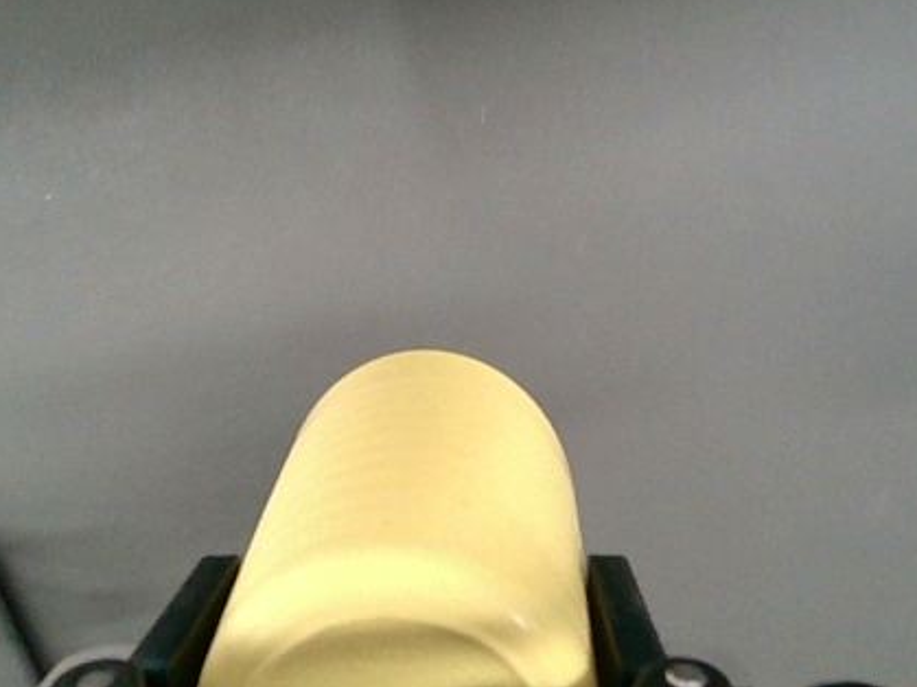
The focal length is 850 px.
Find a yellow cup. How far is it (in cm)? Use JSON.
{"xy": [395, 681], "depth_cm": 11.6}
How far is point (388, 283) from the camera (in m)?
0.456
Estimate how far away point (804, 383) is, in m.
0.452
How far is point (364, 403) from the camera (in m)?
0.165
